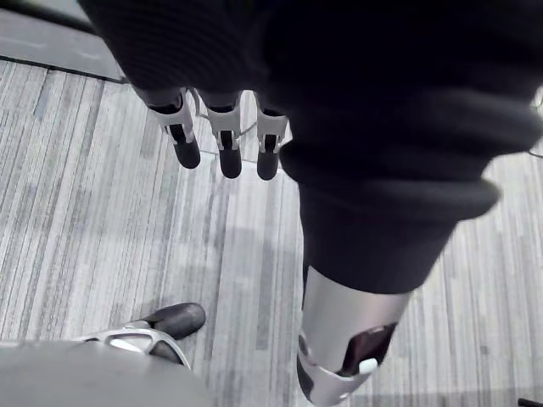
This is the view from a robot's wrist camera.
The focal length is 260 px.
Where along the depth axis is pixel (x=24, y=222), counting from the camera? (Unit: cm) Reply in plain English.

Maybe 52.8 cm.

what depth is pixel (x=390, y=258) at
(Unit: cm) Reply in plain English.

Roughly 6.2 cm.

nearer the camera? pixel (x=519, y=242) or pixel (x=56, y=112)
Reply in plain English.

Pixel (x=56, y=112) is nearer.

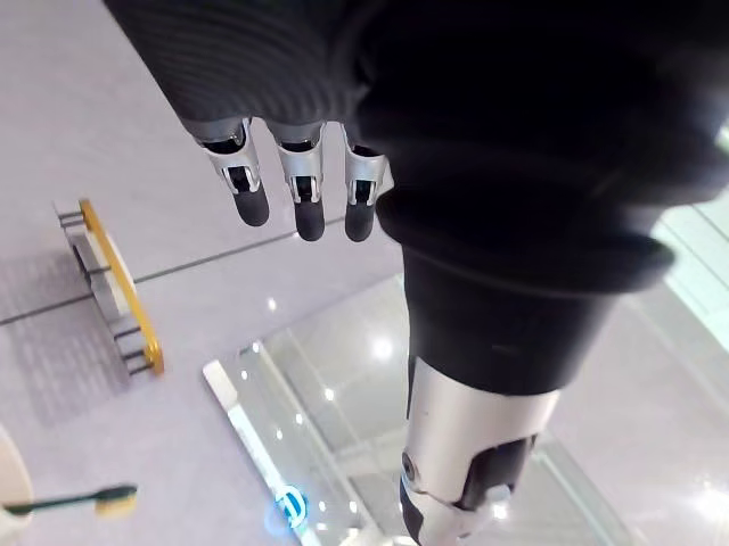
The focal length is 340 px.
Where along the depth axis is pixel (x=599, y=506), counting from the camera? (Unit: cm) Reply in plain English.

Maybe 71.3 cm.

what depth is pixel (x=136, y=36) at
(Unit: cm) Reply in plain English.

Roughly 7.5 cm.

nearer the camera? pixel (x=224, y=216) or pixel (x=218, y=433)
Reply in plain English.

Pixel (x=218, y=433) is nearer.

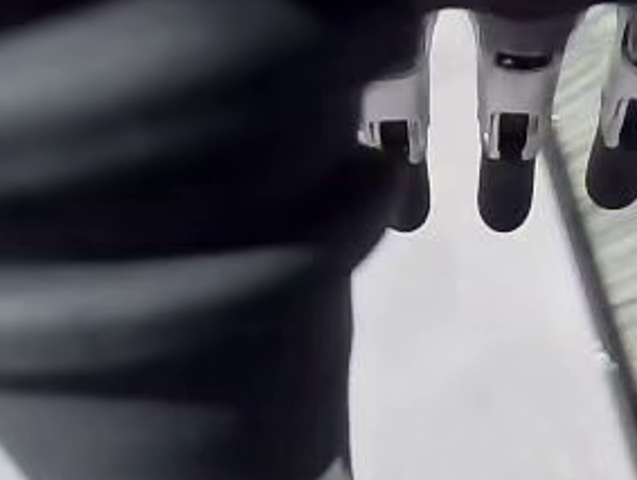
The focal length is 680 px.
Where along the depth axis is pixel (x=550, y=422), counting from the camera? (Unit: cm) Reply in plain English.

Maybe 63.6 cm.

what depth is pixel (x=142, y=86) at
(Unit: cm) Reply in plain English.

Roughly 4.9 cm.

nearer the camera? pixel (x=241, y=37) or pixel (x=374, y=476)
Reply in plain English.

Pixel (x=241, y=37) is nearer.

